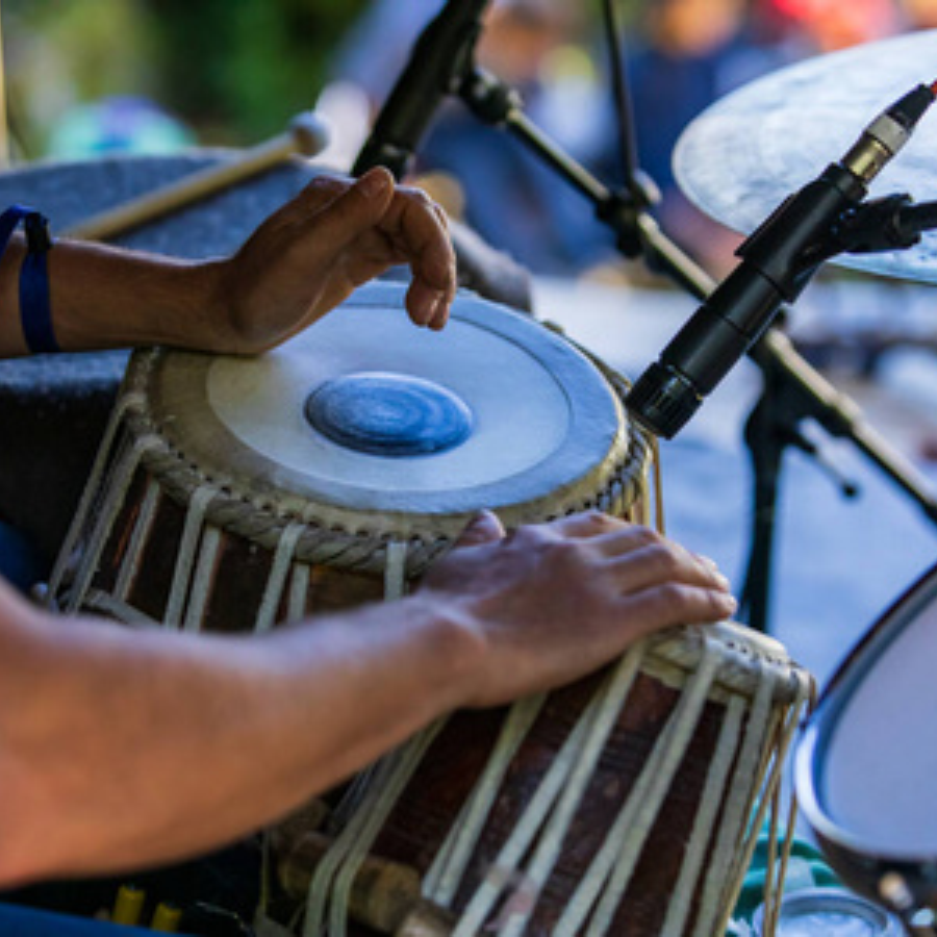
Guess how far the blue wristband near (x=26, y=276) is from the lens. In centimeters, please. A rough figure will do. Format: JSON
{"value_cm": 109}
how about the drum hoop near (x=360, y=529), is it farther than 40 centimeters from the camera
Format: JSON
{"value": true}
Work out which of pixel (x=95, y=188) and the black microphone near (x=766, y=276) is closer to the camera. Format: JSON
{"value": "black microphone near (x=766, y=276)"}
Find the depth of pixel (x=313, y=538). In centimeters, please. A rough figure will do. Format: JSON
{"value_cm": 97}
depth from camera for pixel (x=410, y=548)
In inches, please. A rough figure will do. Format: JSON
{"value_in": 38}
